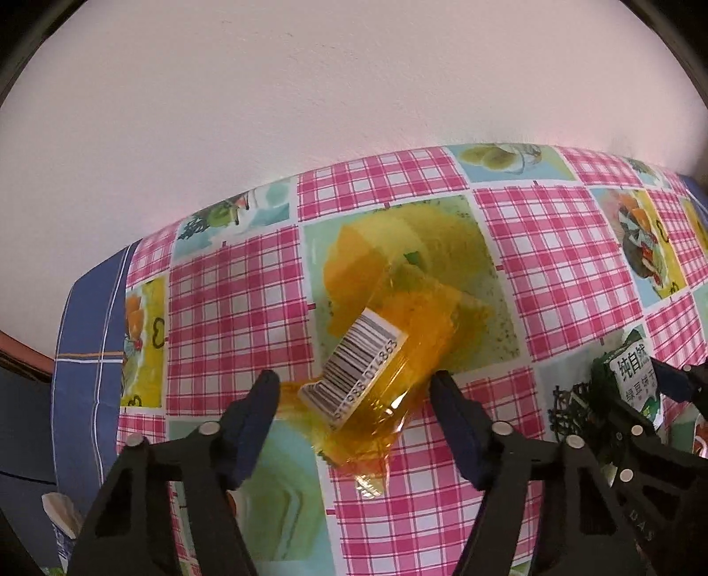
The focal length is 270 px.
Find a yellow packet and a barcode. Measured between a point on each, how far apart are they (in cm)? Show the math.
Yellow packet: pixel (355, 410), depth ≈ 9.8 cm
Barcode: pixel (372, 340), depth ≈ 10.6 cm
Offset across the image ≈ 2.7 cm
Depth offset = 10.6 - 9.8 = 0.8 cm
Straight-line distance = √(offset across the image² + depth offset²) = √(2.7² + 0.8²) = 2.8 cm
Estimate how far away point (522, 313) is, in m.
0.140
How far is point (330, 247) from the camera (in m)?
0.173
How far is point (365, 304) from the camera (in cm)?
15.8
